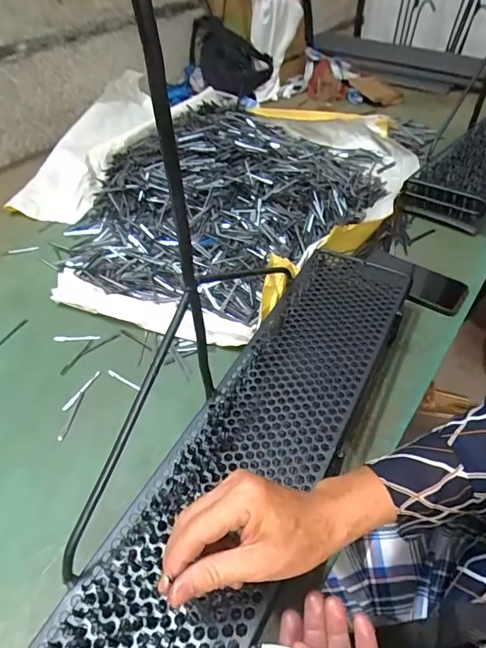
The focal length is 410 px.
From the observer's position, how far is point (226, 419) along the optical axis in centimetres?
43.1

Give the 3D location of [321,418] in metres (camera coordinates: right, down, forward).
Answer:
(0.080, 0.097, 0.426)

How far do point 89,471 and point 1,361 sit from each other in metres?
0.24

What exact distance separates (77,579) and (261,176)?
71.7 centimetres

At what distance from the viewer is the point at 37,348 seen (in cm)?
61.1

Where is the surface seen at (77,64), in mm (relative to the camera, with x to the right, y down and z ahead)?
(-450, -705, 1127)

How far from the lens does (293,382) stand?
0.46 meters

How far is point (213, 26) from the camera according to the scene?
1.36 metres

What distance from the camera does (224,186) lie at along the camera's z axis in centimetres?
81.7

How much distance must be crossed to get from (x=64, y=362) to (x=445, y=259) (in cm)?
64.2

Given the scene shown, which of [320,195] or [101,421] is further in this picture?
[320,195]

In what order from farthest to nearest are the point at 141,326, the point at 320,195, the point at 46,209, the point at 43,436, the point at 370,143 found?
the point at 370,143 → the point at 46,209 → the point at 320,195 → the point at 141,326 → the point at 43,436

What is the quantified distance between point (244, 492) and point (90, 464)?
0.881ft

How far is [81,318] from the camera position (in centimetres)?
64.2

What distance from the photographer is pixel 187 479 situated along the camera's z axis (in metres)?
0.38

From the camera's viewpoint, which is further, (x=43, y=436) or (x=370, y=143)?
(x=370, y=143)

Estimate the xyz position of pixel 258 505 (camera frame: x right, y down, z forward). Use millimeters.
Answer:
(10, 119, 271)

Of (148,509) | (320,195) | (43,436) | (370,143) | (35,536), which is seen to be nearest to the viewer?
(148,509)

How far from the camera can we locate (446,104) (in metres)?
1.29

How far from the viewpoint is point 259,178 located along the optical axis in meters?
0.82

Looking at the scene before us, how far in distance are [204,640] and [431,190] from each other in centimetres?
78.1

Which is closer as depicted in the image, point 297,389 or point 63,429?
point 297,389

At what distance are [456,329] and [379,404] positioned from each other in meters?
0.19
